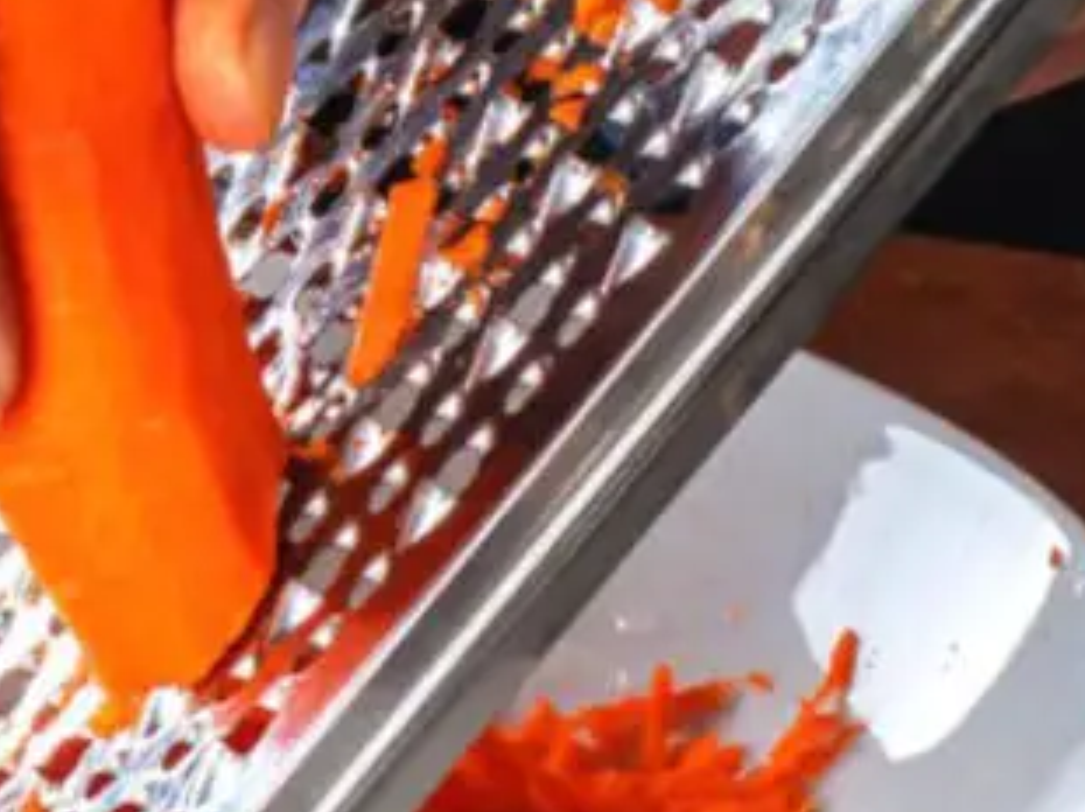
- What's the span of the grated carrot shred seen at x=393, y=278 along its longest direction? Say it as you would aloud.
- three centimetres
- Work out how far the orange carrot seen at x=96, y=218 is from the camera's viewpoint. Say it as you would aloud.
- fifty-nine centimetres
